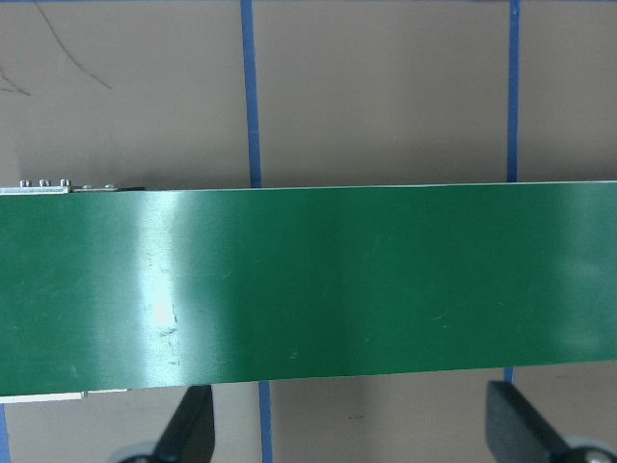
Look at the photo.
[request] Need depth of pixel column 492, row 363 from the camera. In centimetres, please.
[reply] 36.5
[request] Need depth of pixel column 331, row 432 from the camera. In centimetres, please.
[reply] 43.2
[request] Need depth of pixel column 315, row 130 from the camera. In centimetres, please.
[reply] 40.4
